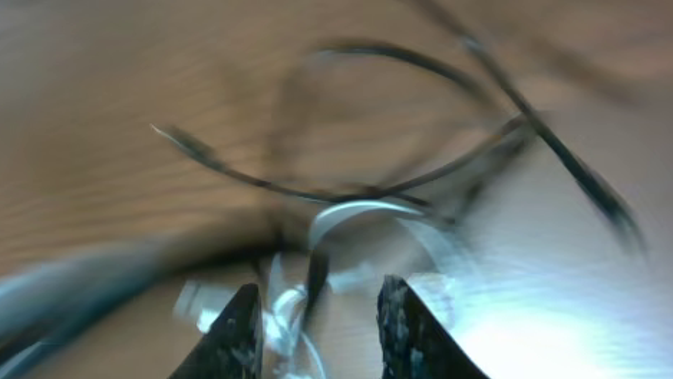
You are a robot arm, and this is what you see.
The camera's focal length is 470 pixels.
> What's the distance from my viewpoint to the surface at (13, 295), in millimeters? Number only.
445
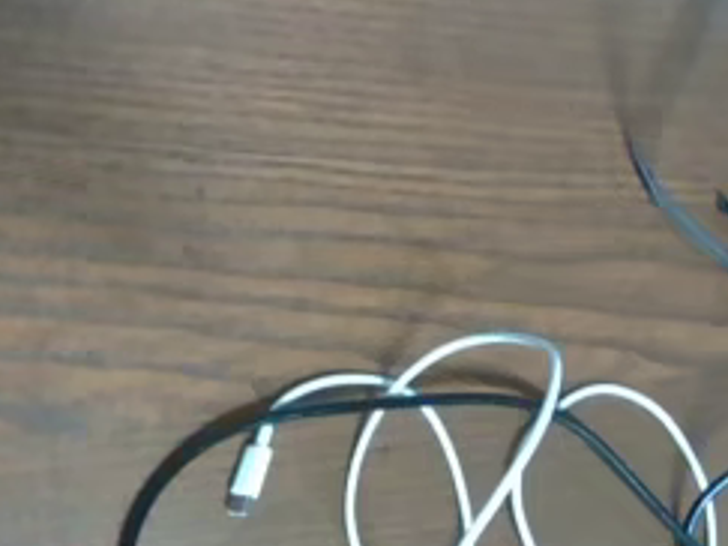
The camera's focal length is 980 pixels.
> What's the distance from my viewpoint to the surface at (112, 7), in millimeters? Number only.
340
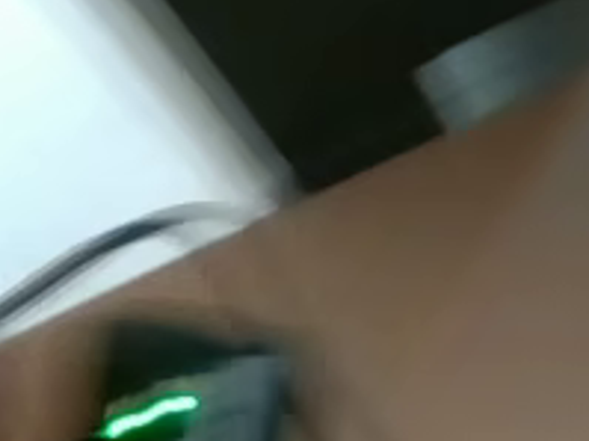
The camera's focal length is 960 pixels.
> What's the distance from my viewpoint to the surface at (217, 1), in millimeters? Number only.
838
